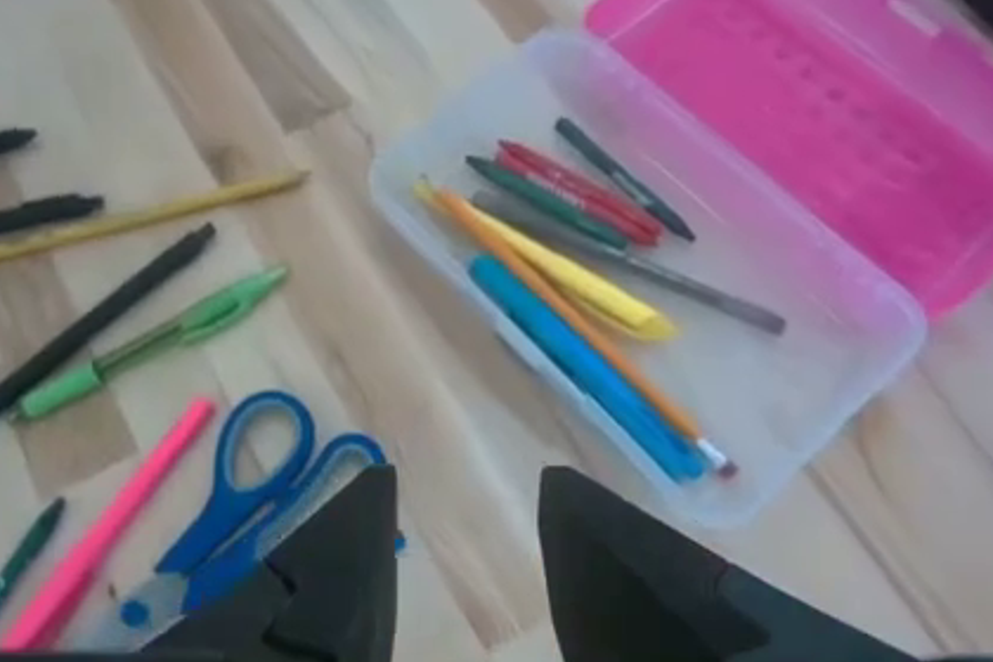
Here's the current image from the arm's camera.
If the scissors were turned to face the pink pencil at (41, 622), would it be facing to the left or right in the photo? left
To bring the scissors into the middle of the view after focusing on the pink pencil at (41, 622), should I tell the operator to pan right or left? right
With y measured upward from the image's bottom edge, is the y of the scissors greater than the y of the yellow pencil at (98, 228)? no
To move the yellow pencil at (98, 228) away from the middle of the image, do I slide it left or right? left
